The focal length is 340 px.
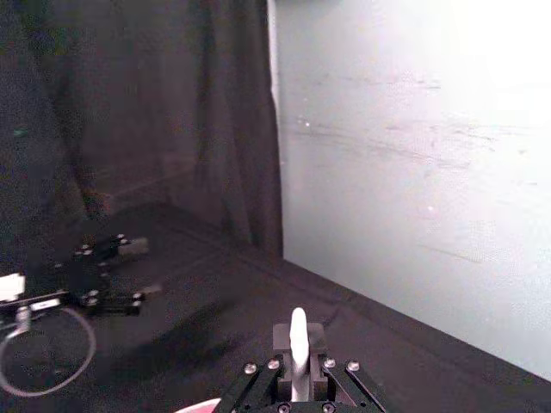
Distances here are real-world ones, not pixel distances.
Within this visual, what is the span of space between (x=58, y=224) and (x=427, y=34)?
2.807ft

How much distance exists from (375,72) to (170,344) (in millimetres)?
625

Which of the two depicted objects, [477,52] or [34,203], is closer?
[477,52]

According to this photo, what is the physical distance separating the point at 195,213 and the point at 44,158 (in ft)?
1.229

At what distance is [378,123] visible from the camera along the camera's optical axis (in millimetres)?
727

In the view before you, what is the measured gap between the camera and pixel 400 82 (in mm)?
668

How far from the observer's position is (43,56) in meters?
0.644

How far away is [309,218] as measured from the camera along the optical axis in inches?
37.35

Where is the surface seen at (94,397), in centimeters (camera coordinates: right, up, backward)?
(-19.9, -21.1, -37.0)

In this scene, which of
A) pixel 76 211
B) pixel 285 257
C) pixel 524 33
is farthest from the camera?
pixel 285 257

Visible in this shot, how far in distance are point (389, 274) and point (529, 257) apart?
29.2 cm

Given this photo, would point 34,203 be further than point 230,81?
No

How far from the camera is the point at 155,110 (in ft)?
2.627

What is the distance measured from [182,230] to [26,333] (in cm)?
33.1

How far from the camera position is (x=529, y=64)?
528 mm

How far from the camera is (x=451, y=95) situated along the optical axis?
61.4 cm

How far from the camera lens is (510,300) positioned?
2.160 ft

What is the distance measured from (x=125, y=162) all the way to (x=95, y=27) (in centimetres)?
28.9

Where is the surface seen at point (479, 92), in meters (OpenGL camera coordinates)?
(0.355, 0.199, -0.584)

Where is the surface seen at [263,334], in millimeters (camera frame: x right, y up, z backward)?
(-16, -169, -448)

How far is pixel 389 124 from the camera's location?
0.709 meters

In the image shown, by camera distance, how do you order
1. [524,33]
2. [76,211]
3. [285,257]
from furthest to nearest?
[285,257], [76,211], [524,33]
